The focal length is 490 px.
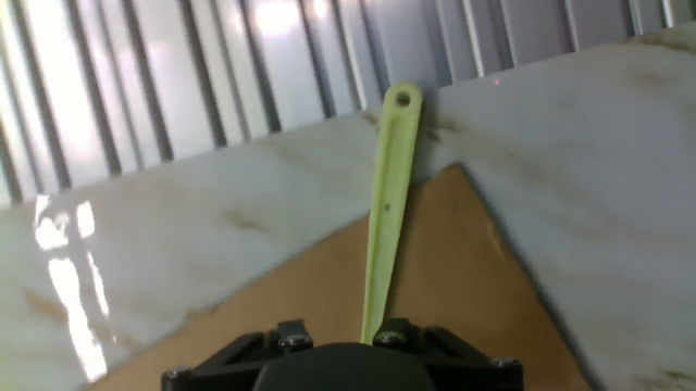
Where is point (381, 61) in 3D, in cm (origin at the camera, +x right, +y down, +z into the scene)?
(2.0, -8.8, 33.4)

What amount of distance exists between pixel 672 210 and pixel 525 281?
10.7 centimetres

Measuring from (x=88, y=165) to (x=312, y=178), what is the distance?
0.16m

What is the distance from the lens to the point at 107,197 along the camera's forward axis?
0.36 m

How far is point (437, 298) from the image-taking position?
1.103 feet

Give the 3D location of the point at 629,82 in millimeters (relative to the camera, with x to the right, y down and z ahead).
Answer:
(180, -71, 321)

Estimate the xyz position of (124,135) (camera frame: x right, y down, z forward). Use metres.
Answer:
(-0.163, -0.040, 0.354)

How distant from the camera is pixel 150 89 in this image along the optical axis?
1.146ft

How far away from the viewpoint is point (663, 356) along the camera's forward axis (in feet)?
1.10

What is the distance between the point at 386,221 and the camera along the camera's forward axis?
1.085 ft

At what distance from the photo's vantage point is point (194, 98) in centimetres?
34.7

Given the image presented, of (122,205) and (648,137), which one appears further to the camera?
(122,205)

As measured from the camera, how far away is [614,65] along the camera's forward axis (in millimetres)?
320

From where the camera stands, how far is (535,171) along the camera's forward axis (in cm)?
33.0

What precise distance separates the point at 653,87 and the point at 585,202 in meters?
0.09

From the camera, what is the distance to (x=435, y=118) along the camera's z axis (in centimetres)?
33.3

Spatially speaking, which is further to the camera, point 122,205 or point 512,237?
point 122,205

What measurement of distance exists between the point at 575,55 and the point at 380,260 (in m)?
0.19

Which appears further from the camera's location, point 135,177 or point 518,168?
point 135,177

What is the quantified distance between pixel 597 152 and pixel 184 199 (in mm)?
286

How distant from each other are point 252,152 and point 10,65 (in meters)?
0.19
